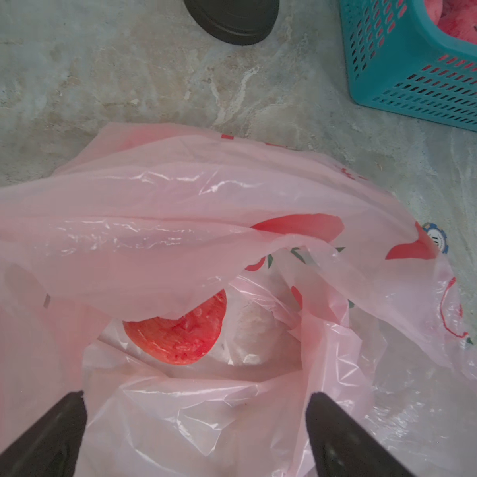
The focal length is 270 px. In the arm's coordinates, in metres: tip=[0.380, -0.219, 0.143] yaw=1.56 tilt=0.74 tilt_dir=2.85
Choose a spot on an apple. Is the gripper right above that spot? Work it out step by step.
Apple: pixel (177, 334)
Spot straight below the gripper: (169, 363)
Offset right in the picture ≈ 0.003 m
Offset up in the picture ≈ 0.016 m
Picture right, in the arm's axes = (cos(yaw), sin(yaw)) = (cos(1.56), sin(1.56)) = (0.011, 1.000)
Picture up, in the arm's axes = (-sin(yaw), cos(yaw)) = (-1.000, 0.011)
Move = offset right × picture right + offset up × picture up = 0.003 × (0.011, 1.000) + 0.016 × (-1.000, 0.011) = (-0.016, 0.003) m
Goal = tip + move = (0.380, -0.219) + (-0.016, 0.003) = (0.364, -0.216) m
Length of the move = √((-0.016)² + 0.003²) = 0.016 m
Lined up (within 0.02 m)? 0.016 < 0.02, so yes
